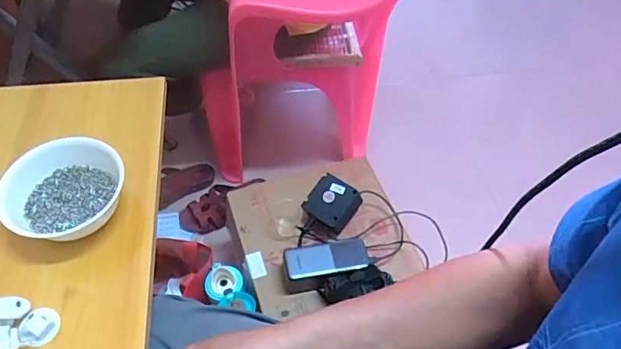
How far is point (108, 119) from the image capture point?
546 mm

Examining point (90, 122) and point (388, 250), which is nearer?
point (90, 122)

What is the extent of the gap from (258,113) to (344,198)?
45.5 cm

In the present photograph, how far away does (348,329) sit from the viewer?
14.08 inches

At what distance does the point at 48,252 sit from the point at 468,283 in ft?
1.30

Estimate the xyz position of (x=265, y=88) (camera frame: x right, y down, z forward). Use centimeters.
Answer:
(-11.2, -21.5, 112.4)

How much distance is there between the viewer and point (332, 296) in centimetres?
65.3

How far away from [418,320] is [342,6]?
1.741 feet

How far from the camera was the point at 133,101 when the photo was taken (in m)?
0.57

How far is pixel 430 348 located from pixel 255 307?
0.39 m

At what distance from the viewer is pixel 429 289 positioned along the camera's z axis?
382 mm

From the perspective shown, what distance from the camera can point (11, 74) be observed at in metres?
0.88

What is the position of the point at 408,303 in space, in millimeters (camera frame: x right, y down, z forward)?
(80, 106, 371)

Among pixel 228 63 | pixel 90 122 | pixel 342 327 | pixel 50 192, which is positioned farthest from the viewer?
pixel 228 63

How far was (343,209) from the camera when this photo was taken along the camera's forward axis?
733 mm

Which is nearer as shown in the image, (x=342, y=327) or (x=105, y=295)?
(x=342, y=327)

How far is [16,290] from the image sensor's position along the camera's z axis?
0.42m

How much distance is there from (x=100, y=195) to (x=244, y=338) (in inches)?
9.23

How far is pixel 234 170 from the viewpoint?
114.0cm

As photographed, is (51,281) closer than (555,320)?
No

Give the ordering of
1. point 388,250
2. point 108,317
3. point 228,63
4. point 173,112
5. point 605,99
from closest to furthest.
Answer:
point 108,317 < point 388,250 < point 228,63 < point 173,112 < point 605,99

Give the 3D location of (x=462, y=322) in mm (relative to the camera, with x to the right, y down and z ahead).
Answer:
(124, 121, 369)

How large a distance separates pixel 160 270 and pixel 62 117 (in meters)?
0.45
